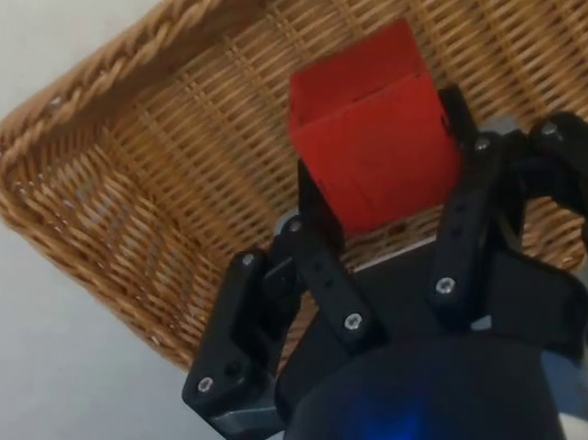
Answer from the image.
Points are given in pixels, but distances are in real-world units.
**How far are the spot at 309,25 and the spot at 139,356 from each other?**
25.0cm.

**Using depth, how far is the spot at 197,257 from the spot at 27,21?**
14.0cm.

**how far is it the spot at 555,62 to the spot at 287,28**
11.7cm.

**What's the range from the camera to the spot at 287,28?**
30.4cm.

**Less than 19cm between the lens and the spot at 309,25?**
No.

